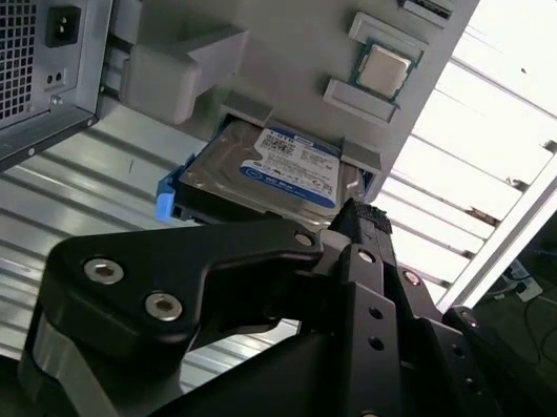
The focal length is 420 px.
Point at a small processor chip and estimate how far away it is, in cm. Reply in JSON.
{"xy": [380, 68], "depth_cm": 30.0}
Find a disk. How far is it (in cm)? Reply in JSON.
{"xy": [285, 168], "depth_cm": 26.2}
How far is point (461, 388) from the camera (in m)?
0.081
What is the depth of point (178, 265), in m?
0.082
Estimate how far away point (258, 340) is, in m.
0.478
